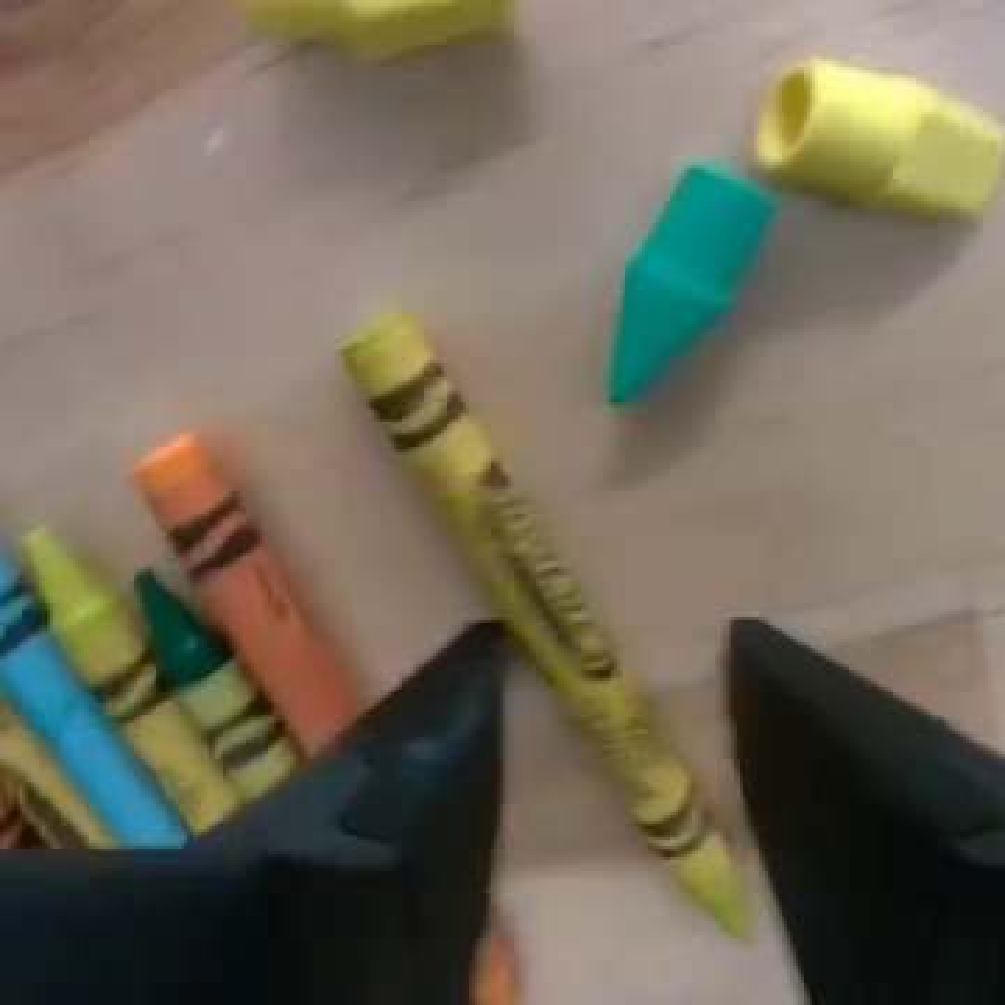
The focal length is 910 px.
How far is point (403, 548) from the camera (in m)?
0.10
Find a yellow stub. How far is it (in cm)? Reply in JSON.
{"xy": [866, 138], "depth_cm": 8.2}
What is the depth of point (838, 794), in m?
0.08
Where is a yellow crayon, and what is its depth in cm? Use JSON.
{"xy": [397, 372], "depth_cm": 9.4}
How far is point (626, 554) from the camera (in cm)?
10.4
